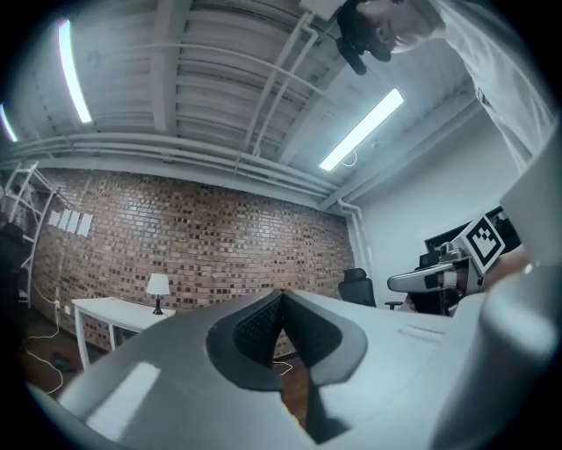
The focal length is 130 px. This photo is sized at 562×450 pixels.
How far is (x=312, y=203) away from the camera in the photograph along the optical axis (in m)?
2.543

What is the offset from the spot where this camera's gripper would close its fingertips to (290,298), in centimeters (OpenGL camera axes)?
(0.0, -0.4, 1.6)

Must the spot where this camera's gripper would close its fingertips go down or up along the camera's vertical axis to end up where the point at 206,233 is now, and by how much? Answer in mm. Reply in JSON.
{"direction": "down", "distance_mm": 65}

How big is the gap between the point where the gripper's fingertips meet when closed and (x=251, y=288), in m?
1.581

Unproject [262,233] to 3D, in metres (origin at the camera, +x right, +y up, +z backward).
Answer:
(-0.237, -0.137, -1.825)

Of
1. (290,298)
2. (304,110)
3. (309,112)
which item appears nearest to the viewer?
(290,298)

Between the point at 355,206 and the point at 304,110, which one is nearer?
the point at 304,110

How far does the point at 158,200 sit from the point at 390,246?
11.470 feet

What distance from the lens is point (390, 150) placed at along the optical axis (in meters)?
1.434

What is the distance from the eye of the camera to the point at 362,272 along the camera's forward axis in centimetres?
154.6

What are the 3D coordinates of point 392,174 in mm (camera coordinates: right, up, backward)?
(1653, 726, -1547)

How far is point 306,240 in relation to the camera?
6.996 ft

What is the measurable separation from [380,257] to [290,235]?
165.0cm

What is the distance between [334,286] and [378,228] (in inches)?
50.77

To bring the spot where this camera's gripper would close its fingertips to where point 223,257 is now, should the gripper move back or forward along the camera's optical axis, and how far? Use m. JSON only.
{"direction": "forward", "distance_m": 1.358}

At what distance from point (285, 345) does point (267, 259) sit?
3.840 feet

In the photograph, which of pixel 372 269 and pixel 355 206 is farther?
pixel 355 206

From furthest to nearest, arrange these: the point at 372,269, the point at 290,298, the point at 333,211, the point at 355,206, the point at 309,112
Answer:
1. the point at 333,211
2. the point at 355,206
3. the point at 372,269
4. the point at 309,112
5. the point at 290,298

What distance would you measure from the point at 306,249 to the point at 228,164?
1.684m

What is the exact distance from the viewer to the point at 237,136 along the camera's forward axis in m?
1.674

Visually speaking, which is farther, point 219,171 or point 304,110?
point 219,171

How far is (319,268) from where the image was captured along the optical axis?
203.1 cm

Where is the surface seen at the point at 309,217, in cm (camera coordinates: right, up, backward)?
(53.3, 10.9, -236.3)

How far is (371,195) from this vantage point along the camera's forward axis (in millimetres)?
2259

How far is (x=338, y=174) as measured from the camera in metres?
2.480

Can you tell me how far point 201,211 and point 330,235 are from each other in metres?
2.197

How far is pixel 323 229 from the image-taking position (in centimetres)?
241.2
